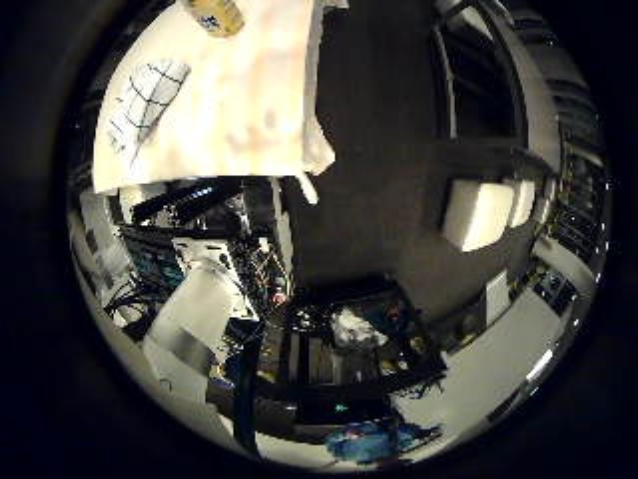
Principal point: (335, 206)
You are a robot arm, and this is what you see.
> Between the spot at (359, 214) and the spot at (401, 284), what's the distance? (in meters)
0.841
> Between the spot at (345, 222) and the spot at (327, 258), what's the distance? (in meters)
0.293
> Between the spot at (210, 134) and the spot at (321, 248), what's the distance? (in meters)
0.905
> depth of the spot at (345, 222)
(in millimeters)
957
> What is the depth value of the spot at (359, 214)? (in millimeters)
960
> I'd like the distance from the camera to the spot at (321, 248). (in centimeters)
97.6
